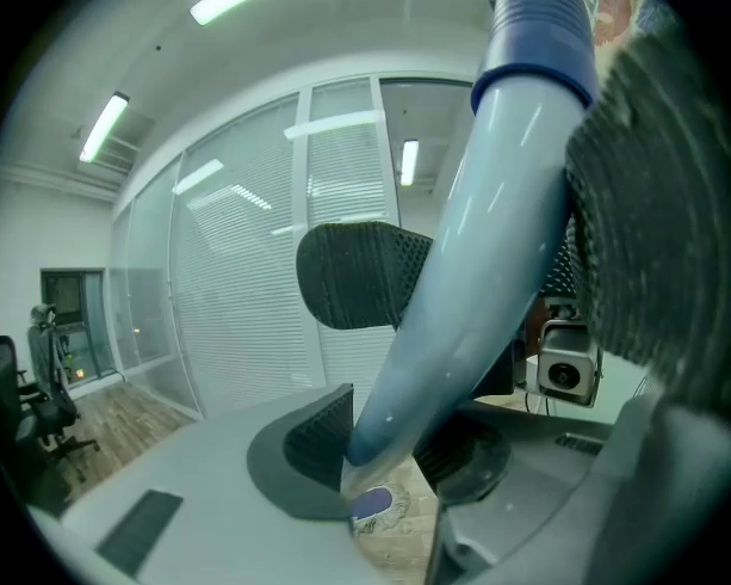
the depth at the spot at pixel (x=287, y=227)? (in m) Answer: 0.895 m
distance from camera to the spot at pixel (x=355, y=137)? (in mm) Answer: 829 mm
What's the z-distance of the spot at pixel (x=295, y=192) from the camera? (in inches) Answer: 34.7 in
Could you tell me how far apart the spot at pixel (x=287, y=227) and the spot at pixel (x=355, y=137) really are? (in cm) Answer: 62.5 cm
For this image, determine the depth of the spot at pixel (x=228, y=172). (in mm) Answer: 937 mm
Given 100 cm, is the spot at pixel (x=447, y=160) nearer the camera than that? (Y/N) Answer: N
